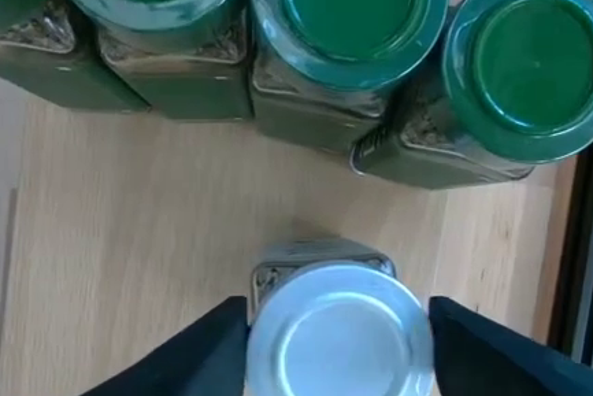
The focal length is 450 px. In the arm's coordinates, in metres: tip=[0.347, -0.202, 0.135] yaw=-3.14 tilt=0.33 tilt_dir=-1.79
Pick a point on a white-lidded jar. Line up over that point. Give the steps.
White-lidded jar: pixel (334, 350)
Going straight down, the gripper lands at: (341, 313)
Gap right in the image ≈ -0.004 m
Gap up in the image ≈ -0.006 m
Image right, in the arm's axes = (cos(yaw), sin(yaw)) = (cos(-3.14), sin(-3.14)) = (-1.000, -0.002)
Image up, in the arm's axes = (-sin(yaw), cos(yaw)) = (0.002, -1.000)
Move = gap right * image right + gap up * image up = -0.004 * (-1.000, -0.002) + (-0.006) * (0.002, -1.000) = (0.004, 0.006) m
New position = tip + move = (0.347, -0.202) + (0.004, 0.006) = (0.351, -0.196) m
Length of the move = sqrt(0.004^2 + 0.006^2) = 0.007 m
Already lined up (within 0.02 m)? 0.007 < 0.02, so yes
